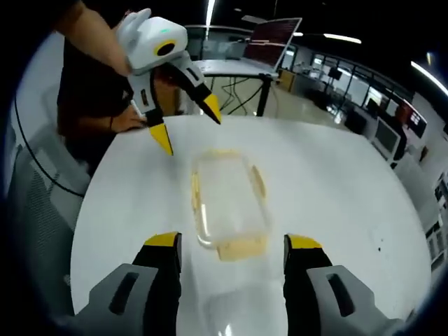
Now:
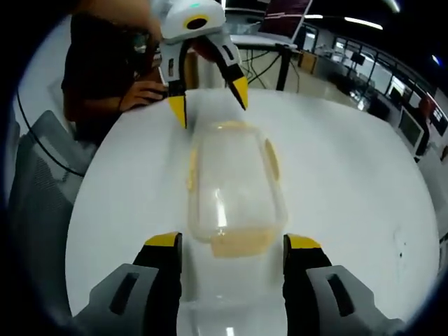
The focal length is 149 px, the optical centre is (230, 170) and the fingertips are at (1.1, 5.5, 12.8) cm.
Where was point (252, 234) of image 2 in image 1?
[246, 240]
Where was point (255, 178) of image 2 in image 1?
[244, 196]
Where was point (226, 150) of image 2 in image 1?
[217, 174]
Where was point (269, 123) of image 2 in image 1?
[253, 147]
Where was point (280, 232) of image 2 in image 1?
[269, 236]
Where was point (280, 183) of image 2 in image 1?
[267, 200]
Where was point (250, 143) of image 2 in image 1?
[238, 167]
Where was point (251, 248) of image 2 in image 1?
[249, 252]
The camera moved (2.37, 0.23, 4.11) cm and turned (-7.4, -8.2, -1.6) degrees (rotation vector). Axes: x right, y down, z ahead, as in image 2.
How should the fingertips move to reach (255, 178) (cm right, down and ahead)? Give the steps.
In image 1: (244, 196)
Lens distortion: too large to triangulate
Depth ≈ 19.0 cm
Right of the camera = (x - centre x) * depth / focal length = (255 - 230) * 19.0 / 149 = 3.2 cm
Down from the camera = (y - centre y) * depth / focal length = (178 - 170) * 19.0 / 149 = 1.0 cm
From the fingertips = (right, down, depth) - fingertips = (3.2, 1.0, 19.0) - (1.1, 5.5, 12.8) = (2.1, -4.5, 6.2) cm
Would closing now pinch that exact spot? no
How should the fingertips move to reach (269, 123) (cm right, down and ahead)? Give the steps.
In image 1: (253, 147)
Lens distortion: small
Without the rotation = (253, 147) rotated by (7.4, 8.2, 1.6) degrees = (278, 127)
Parallax in x = 278 - 269 = 9 px, too small to triangulate
Depth ≈ 26.7 cm
Right of the camera ≈ 7.6 cm
Down from the camera ≈ -8.9 cm
From the fingertips = (right, down, depth) - fingertips = (7.6, -8.9, 26.7) - (1.1, 5.5, 12.8) = (6.5, -14.4, 13.9) cm
Would closing now pinch that exact spot? no
